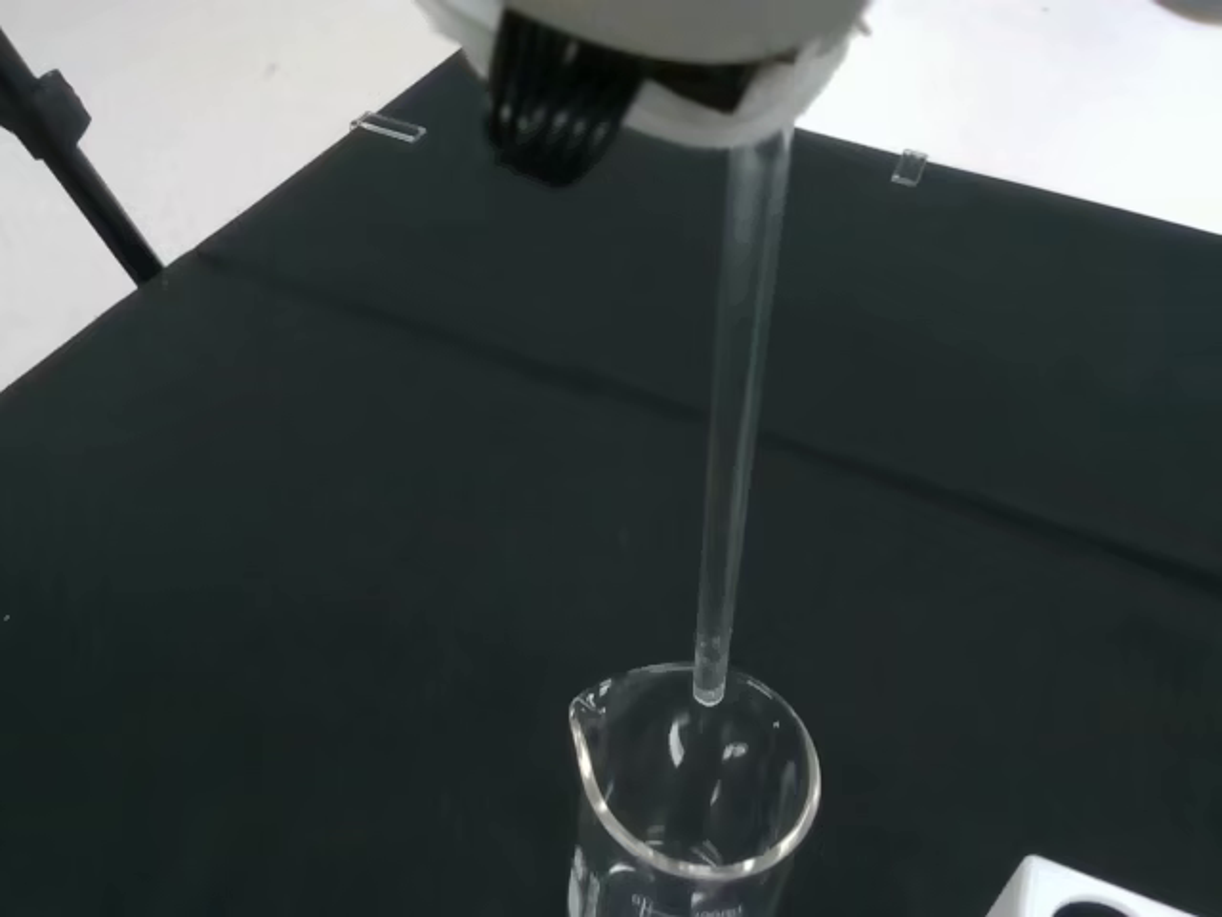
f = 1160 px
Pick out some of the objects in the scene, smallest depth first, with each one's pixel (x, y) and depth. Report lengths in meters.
glass beaker: [690, 809], 0.380 m
black tripod leg: [23, 107], 0.605 m
clear plastic clip: [405, 132], 0.786 m
clear plastic clip: [909, 167], 0.809 m

